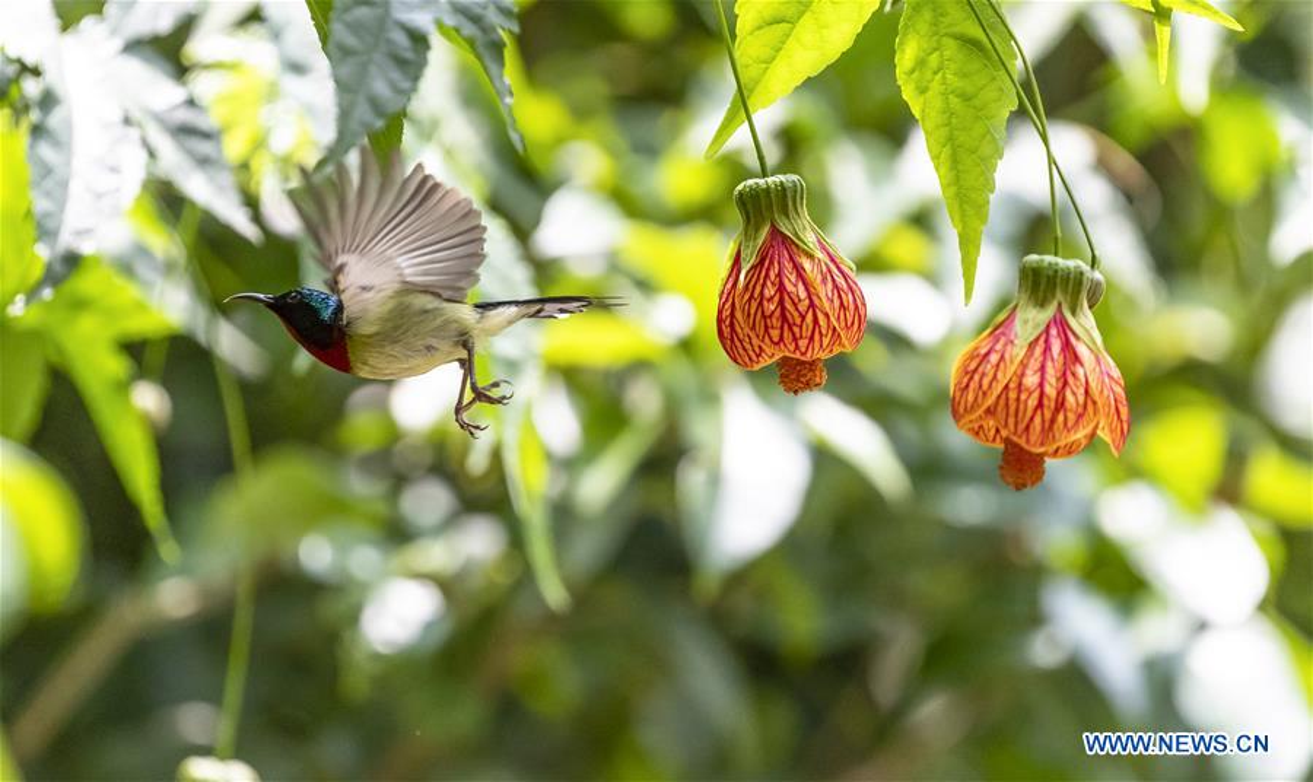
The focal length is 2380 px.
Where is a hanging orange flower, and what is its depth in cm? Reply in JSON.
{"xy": [1040, 375], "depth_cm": 51.7}
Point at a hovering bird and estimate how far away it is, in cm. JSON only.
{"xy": [400, 282], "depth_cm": 48.4}
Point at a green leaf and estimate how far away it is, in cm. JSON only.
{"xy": [110, 377], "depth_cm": 66.5}
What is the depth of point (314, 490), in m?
0.985
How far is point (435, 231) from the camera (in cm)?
47.6
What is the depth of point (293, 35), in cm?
54.8
